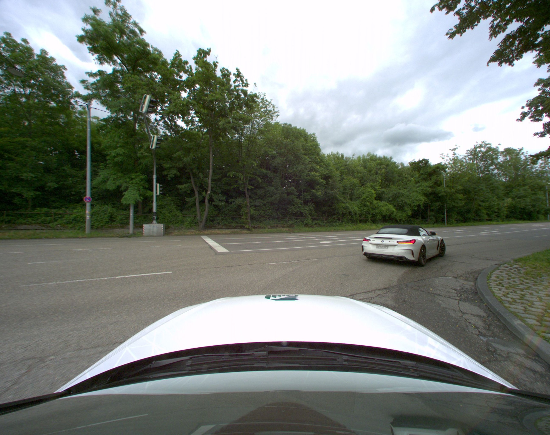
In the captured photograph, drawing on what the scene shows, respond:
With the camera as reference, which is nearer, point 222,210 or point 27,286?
point 27,286

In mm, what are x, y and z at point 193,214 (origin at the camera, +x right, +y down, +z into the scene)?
(-8206, -136, 19860)

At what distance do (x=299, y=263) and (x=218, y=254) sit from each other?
3.54 m

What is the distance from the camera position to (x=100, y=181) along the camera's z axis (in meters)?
16.8

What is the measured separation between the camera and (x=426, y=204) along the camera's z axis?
32345 millimetres

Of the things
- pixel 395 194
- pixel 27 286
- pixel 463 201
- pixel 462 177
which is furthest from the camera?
pixel 462 177

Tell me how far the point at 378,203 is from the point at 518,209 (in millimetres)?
39085

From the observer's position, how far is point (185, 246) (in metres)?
11.3

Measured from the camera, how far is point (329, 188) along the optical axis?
90.2 ft

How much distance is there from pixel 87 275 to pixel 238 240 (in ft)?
30.4

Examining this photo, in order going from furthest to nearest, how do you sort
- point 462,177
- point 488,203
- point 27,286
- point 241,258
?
point 488,203
point 462,177
point 241,258
point 27,286

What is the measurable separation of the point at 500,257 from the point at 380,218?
21.8 metres

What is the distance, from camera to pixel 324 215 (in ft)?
86.6

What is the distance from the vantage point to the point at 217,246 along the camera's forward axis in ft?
36.0

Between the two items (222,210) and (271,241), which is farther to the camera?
(222,210)

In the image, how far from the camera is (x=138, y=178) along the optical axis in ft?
58.0

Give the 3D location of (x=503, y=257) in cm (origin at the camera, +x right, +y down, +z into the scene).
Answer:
(846, 154, 775)

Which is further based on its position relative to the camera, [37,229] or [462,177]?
[462,177]

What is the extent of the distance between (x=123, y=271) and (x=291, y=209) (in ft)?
61.0

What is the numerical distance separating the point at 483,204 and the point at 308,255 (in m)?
52.6

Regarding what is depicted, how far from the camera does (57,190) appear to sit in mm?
19838

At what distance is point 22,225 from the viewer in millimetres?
14910

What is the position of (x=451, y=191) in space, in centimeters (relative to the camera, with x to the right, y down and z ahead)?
(2548, -365, 3046)
